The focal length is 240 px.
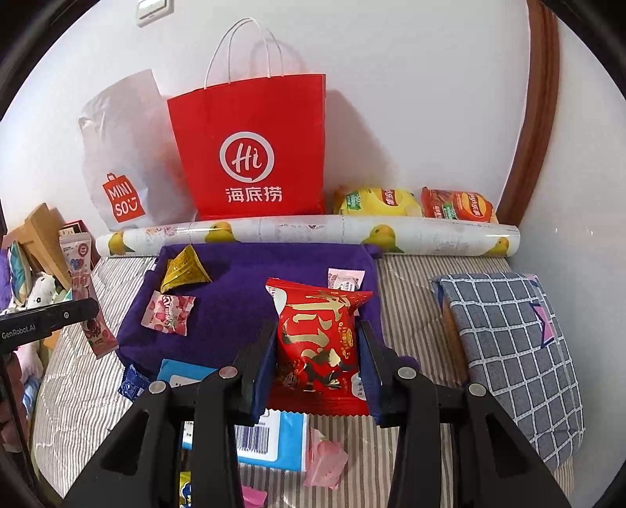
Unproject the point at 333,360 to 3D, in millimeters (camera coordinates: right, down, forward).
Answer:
(6, 40, 96)

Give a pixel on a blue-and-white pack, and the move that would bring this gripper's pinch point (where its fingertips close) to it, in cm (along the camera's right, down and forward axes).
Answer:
(266, 441), offset (-4.3, 10.6, 2.6)

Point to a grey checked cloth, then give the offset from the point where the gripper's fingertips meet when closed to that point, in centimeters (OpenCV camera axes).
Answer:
(508, 351), offset (24.8, 7.6, 9.8)

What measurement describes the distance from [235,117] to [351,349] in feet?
1.045

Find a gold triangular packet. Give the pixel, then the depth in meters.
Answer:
[183, 269], 0.305 meters

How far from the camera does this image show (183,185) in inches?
14.62

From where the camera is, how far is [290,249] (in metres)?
0.360

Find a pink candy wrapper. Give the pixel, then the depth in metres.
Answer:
(168, 314), 0.284 metres

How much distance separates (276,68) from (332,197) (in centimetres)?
28.3

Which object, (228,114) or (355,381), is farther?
(228,114)

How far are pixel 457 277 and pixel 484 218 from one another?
8.18 inches

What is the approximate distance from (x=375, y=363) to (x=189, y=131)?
369mm

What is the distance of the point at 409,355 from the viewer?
27.3cm

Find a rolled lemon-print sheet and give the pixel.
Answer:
(305, 234)

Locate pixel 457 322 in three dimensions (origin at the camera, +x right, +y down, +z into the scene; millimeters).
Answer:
(173, 69, 258)

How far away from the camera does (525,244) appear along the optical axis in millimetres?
437

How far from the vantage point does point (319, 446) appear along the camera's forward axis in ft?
0.526

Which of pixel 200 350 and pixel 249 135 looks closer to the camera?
pixel 200 350

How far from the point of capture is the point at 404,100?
0.346 meters

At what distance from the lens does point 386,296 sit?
338 millimetres

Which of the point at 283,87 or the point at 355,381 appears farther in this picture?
the point at 283,87

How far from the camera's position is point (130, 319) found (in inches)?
9.92

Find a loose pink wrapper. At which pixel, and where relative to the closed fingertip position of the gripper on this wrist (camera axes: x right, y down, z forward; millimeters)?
(324,460), offset (4, 125, 22)
